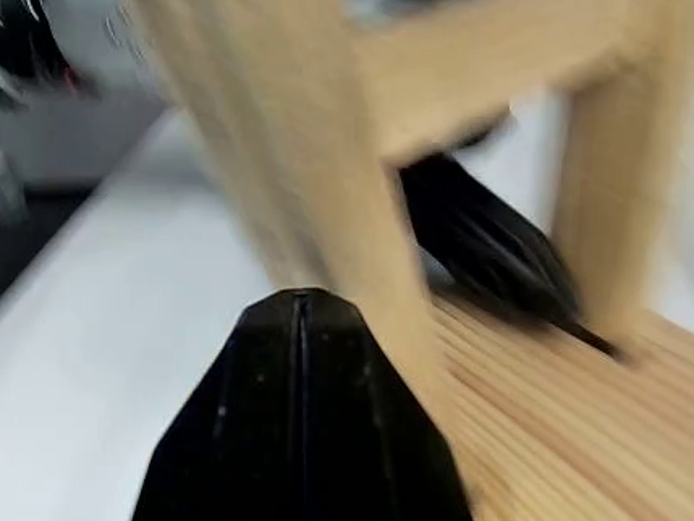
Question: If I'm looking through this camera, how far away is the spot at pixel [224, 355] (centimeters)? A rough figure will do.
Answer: About 7 cm.

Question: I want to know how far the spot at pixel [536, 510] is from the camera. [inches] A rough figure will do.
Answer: 6 in from the camera.

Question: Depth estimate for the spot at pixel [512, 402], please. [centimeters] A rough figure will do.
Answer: The depth is 18 cm.

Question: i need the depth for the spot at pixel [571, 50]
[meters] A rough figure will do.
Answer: Maybe 0.13 m.

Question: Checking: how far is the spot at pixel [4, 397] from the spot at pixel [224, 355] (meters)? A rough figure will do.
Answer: Roughly 0.19 m in a straight line.

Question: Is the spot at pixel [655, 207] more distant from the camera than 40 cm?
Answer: no

